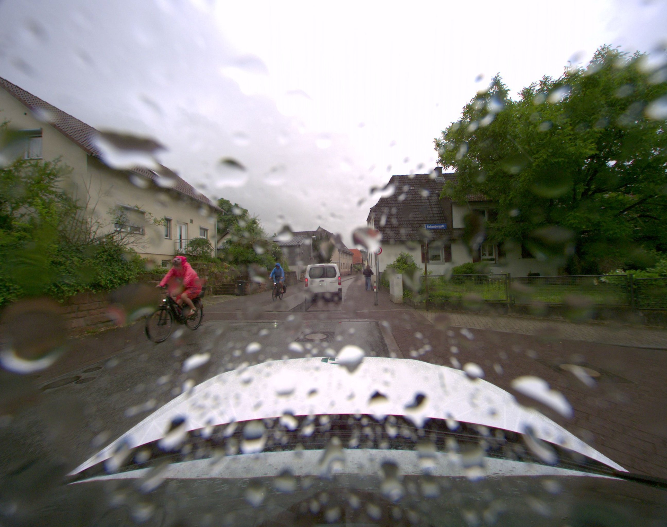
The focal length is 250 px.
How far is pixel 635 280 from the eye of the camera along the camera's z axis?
6.57 meters

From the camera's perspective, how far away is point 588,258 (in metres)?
14.8

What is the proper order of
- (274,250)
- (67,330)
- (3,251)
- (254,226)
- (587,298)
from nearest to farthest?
(3,251) → (67,330) → (587,298) → (274,250) → (254,226)

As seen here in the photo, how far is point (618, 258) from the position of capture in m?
15.8

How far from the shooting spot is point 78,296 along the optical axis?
5.77 metres

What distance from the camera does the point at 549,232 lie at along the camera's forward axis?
651 inches

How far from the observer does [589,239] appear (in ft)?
45.1

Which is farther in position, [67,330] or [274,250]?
[274,250]

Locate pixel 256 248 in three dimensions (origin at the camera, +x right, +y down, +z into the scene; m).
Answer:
(-6.90, -1.10, 21.04)

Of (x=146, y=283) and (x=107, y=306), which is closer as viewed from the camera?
(x=107, y=306)

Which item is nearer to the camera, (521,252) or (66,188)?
(66,188)

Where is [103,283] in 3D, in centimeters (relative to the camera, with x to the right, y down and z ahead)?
(-590, 55, 628)

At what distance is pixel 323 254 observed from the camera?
44.5m

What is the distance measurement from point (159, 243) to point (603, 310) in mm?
19399

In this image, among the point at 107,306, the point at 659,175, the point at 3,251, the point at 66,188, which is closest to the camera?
the point at 3,251

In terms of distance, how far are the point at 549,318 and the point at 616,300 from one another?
6.98ft

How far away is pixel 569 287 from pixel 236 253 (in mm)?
21984

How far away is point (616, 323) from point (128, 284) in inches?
511

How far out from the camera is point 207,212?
64.3ft

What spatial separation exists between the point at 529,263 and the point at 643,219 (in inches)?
230

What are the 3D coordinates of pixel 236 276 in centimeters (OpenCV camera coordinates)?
(-746, 105, 1831)

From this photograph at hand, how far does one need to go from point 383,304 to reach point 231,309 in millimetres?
5481

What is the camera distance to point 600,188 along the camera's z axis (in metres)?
12.5
